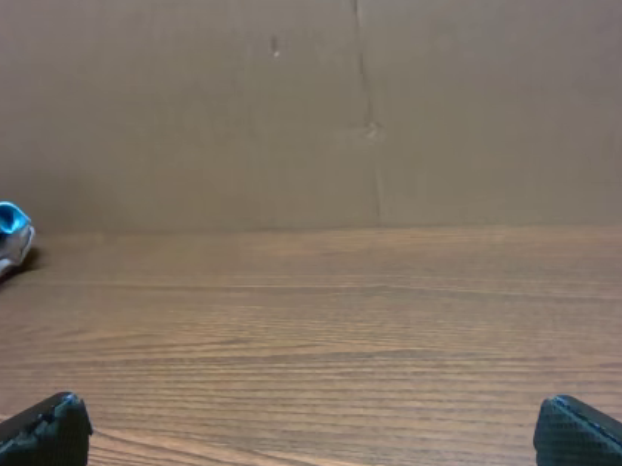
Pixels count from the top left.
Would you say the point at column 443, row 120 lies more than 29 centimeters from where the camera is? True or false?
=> True
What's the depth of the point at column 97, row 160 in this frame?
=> 70.8 centimeters from the camera.
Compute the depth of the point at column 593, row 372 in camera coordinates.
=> Somewhere near 34.9 centimeters.
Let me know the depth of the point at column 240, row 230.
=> Depth: 70.1 centimeters.
